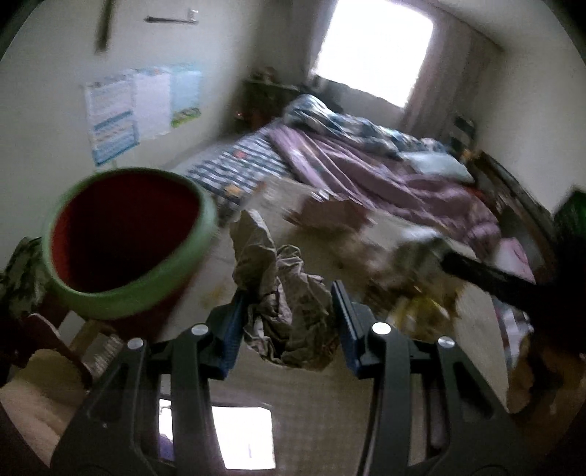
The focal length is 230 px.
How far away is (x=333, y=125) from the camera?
158.6 centimetres

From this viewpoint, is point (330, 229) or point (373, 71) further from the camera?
point (373, 71)

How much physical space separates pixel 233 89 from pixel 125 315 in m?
2.685

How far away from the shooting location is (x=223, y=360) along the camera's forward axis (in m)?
0.066

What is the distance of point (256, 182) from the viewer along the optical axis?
3.356 ft

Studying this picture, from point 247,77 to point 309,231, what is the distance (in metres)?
2.786

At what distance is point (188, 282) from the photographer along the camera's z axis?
9.38 inches

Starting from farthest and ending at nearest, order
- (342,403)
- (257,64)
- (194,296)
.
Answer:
(257,64), (194,296), (342,403)

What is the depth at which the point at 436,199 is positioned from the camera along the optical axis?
1.064 metres

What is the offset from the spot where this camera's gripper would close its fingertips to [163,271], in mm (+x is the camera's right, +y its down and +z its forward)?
(-113, 2, 42)

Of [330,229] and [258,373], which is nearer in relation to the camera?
[258,373]

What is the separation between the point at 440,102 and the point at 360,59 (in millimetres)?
1088

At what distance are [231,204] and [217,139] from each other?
1865mm

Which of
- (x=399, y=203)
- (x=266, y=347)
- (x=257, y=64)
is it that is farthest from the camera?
(x=257, y=64)

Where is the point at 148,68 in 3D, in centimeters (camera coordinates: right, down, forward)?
(-99.4, -111.5, 100.6)

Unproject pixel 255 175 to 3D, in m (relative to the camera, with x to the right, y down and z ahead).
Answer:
(-0.177, -0.266, 1.069)

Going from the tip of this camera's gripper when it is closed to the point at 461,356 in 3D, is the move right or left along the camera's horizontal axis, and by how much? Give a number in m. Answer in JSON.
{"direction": "right", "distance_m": 0.057}

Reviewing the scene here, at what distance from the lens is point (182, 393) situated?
4.4 centimetres

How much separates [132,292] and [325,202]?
0.268m

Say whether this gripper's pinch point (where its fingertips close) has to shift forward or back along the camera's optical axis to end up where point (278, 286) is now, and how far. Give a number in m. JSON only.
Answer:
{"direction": "back", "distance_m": 0.023}

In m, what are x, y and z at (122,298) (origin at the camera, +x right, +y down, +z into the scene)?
(-0.145, 0.059, 0.145)

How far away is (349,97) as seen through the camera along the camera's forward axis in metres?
2.377

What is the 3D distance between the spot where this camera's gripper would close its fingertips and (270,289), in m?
0.031

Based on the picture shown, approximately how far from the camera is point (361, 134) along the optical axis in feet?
5.191

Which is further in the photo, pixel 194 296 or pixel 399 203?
pixel 399 203

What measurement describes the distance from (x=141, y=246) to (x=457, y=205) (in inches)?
57.85

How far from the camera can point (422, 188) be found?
1177 mm
